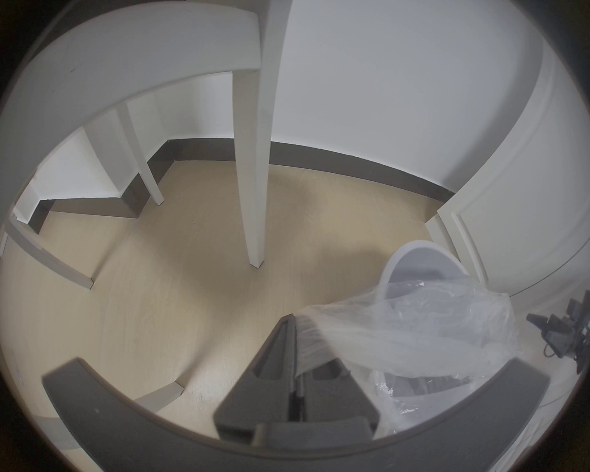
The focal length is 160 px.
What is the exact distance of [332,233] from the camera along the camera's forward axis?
0.456 metres

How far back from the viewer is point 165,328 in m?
0.248

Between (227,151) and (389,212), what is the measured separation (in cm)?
65.0

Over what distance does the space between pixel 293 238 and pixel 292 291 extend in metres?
0.138

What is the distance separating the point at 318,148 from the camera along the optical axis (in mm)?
519

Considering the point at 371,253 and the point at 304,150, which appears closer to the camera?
the point at 371,253

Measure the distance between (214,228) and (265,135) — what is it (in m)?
0.330

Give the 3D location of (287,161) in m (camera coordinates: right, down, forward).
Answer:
(-0.028, -0.281, 0.562)

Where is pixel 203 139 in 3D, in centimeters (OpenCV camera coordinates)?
(-31.9, -33.8, 45.2)

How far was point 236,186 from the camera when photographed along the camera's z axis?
481mm

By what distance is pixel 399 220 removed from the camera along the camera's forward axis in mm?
551

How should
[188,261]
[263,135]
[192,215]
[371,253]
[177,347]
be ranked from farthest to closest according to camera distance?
[371,253] > [192,215] > [188,261] > [177,347] > [263,135]

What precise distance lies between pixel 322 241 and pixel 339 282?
11.9cm

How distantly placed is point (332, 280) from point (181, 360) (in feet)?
1.265

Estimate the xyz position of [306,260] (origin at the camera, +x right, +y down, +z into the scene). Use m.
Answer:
(0.029, 0.061, 0.396)

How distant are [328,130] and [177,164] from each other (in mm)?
570

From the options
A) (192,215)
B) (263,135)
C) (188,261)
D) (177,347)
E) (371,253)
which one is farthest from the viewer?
(371,253)

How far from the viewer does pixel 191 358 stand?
233 mm

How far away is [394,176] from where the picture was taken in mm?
613

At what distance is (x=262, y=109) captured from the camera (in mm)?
105

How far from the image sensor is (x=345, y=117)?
422 mm

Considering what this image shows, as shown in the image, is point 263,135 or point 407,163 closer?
point 263,135

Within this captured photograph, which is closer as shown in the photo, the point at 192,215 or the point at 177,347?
the point at 177,347
